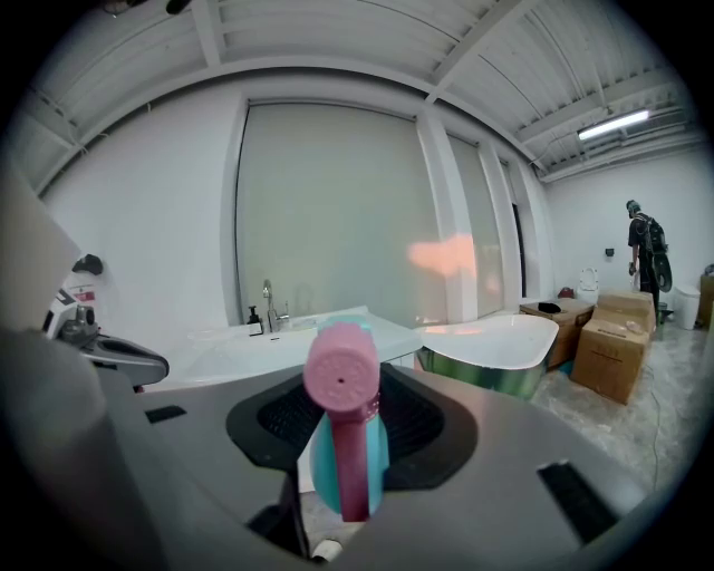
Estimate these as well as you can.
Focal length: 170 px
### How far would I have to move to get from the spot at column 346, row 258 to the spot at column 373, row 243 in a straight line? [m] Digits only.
0.224

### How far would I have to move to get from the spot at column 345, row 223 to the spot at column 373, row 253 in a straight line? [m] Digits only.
0.283

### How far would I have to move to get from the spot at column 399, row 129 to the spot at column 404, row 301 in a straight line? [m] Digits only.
1.660

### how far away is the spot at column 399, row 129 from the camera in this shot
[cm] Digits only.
130.7

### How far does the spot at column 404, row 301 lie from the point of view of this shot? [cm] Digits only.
123.1

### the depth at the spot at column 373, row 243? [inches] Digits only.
46.0

